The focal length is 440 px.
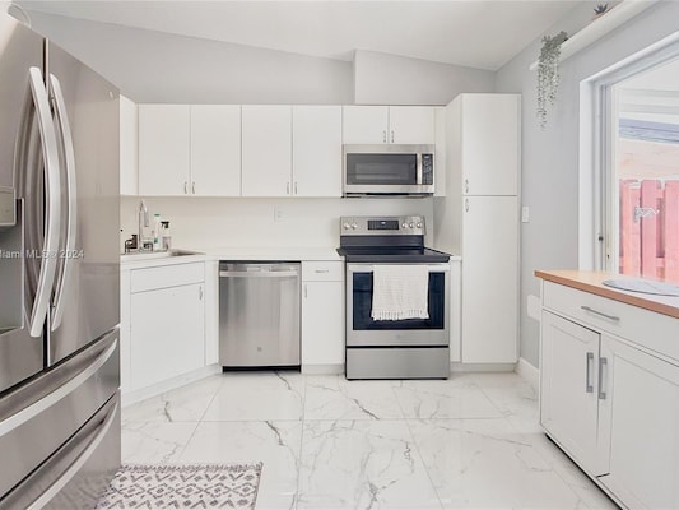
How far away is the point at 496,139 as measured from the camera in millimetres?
3233

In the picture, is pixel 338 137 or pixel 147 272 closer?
pixel 147 272

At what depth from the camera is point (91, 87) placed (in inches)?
60.7

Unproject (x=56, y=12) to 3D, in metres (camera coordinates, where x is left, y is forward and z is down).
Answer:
(2.24, 3.44, -1.92)

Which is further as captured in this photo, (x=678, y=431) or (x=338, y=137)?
(x=338, y=137)

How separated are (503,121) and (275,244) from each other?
204 cm

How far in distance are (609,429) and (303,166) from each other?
261cm

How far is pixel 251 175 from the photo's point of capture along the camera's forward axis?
11.4 feet

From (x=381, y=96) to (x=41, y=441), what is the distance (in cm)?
326

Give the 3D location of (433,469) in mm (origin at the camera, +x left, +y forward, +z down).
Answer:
(-424, 2011, 970)

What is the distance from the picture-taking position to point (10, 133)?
111 cm

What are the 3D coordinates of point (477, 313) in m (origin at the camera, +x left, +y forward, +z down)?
(-1.01, 3.28, 0.43)

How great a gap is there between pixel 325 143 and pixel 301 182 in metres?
0.37

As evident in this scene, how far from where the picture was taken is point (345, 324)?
324 centimetres

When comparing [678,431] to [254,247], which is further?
[254,247]

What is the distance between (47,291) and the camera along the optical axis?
1197 mm

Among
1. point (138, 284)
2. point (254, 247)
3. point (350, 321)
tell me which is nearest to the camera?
point (138, 284)

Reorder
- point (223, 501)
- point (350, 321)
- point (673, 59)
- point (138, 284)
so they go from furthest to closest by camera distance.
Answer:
point (350, 321)
point (138, 284)
point (673, 59)
point (223, 501)

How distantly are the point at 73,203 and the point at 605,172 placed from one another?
8.57 ft

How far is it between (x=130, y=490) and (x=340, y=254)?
2.02 metres

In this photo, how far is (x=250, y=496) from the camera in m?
1.79

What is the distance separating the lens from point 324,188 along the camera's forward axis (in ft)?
11.6

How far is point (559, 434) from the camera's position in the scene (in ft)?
6.94
